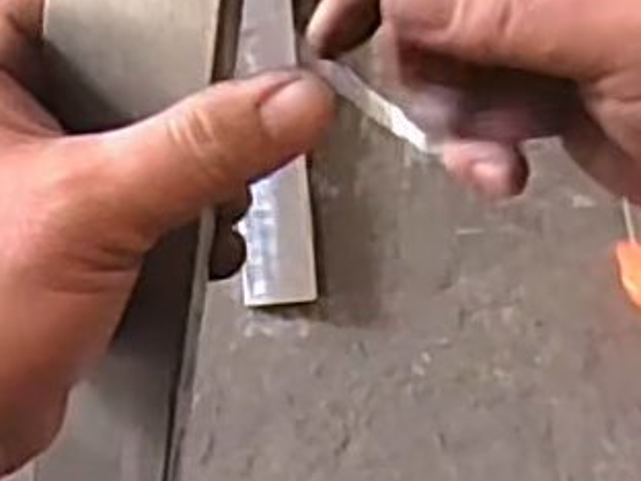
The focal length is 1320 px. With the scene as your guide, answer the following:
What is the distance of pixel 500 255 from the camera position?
90.8 cm

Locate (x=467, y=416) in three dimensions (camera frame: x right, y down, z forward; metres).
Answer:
(0.097, 0.117, 0.895)

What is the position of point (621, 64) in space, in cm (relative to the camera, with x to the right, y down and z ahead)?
(7.1, -4.2, 32.4)

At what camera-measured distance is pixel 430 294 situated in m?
0.906

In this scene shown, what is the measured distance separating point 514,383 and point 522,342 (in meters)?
0.028

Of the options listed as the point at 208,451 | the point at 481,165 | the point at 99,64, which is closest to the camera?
the point at 99,64

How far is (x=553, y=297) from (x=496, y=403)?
8.1cm

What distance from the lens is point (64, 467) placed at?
1.331 feet

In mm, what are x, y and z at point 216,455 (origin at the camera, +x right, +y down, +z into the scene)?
(-70, 144, 884)

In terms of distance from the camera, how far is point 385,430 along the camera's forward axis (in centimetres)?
89.0

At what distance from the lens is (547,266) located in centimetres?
90.6

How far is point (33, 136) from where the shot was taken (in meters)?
0.304

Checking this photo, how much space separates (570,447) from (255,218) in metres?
0.256

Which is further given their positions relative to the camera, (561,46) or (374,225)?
(374,225)

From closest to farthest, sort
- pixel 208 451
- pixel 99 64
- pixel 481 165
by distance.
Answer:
pixel 99 64 < pixel 481 165 < pixel 208 451

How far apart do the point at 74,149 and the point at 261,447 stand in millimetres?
606

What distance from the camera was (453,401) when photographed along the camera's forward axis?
0.896 metres

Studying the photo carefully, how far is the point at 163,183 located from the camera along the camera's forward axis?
0.295 m

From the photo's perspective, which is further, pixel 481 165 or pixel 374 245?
pixel 374 245

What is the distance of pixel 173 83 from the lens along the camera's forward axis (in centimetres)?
31.6

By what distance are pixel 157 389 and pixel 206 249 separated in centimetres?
5.1
